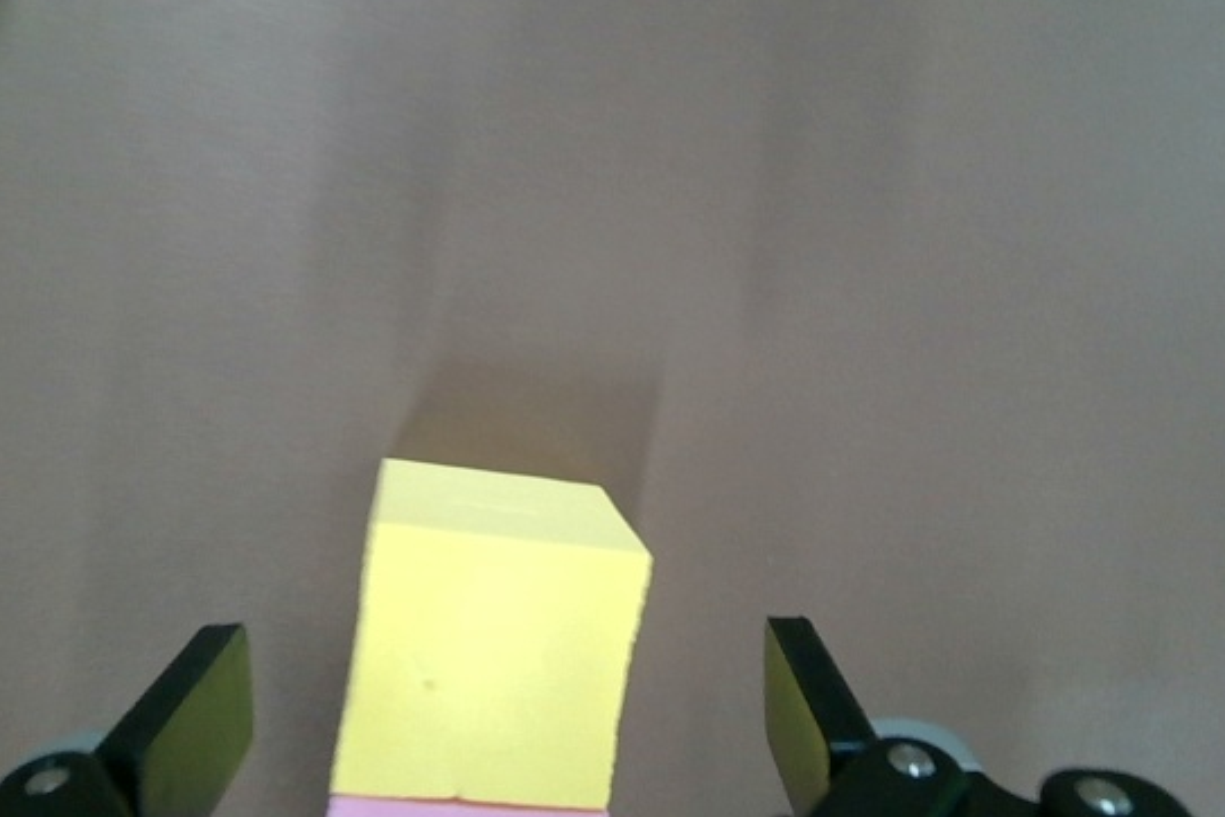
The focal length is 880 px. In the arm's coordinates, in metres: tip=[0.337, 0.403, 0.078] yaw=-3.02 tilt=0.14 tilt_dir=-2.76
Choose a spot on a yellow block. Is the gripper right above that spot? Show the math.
Yellow block: pixel (506, 583)
Going straight down, the gripper lands at: (497, 582)
Error right in the picture: about 0.002 m
Error up in the picture: about 0.000 m
Picture right, in the arm's axes = (cos(yaw), sin(yaw)) = (cos(-3.02), sin(-3.02)) = (-0.993, -0.121)
Picture up, in the arm's axes = (-sin(yaw), cos(yaw)) = (0.121, -0.993)
Move = error right * picture right + error up * picture up = 0.002 * (-0.993, -0.121) + 0.000 * (0.121, -0.993) = (-0.002, 0.000) m
New position = tip + move = (0.337, 0.403) + (-0.002, 0.000) = (0.335, 0.403) m
Distance to move = sqrt((-0.002)^2 + 0.000^2) = 0.002 m
Lined up (within 0.02 m)? 0.002 < 0.02, so yes
